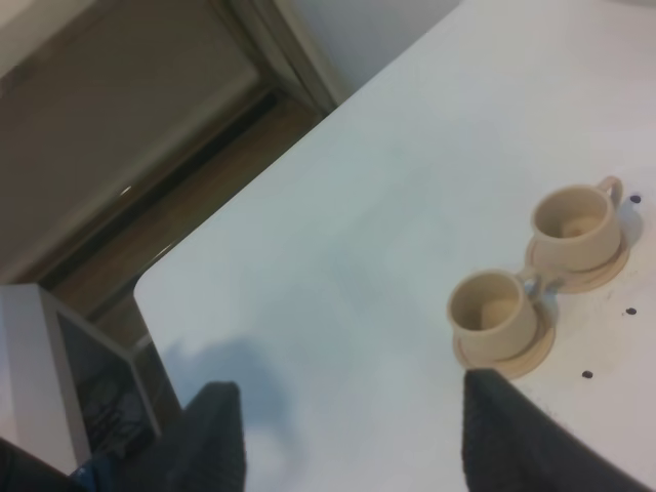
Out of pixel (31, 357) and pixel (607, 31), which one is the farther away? pixel (31, 357)
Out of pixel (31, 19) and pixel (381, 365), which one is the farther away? pixel (31, 19)
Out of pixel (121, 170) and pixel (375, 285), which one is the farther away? pixel (121, 170)
